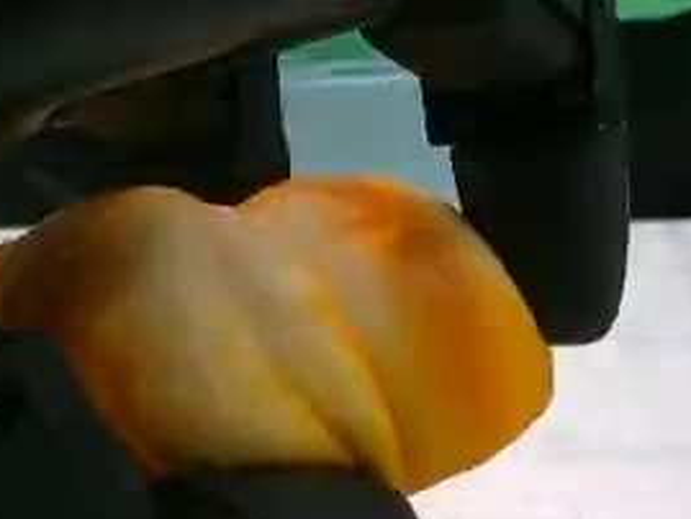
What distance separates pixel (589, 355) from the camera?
35.7 cm or so.
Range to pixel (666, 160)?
Estimated at 75.7 cm.
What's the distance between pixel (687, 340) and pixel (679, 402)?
It comes to 5.6 cm.
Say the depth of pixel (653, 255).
It's roughly 46.7 cm from the lens.
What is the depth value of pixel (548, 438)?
Roughly 29.7 cm.
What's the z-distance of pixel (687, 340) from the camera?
36.2 cm, roughly.
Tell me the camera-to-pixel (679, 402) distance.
Pixel (679, 402) sits about 31.1 cm away.
